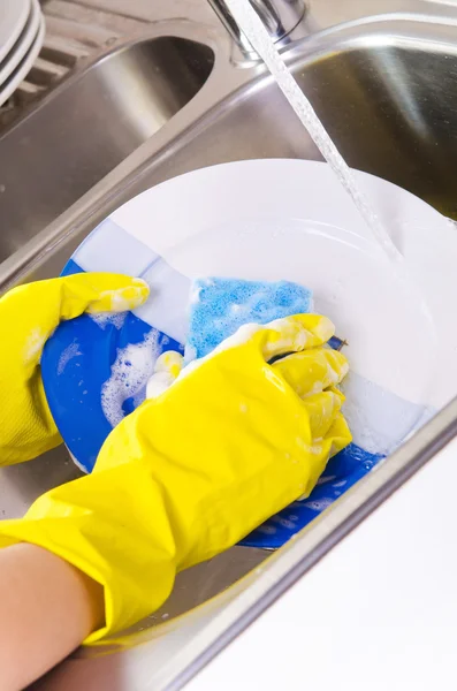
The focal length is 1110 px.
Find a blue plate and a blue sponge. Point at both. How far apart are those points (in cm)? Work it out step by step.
Blue plate: at (90, 422), depth: about 72.0 cm
Blue sponge: at (237, 309), depth: about 72.1 cm
Difference across the image: about 12.1 cm
Depth difference = 72.1 - 72.0 = 0.1 cm
Straight-line distance = sqrt(difference across the image^2 + depth difference^2) = sqrt(12.1^2 + 0.1^2) = 12.1 cm
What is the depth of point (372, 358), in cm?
69.2
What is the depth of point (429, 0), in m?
0.734
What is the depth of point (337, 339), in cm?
70.6
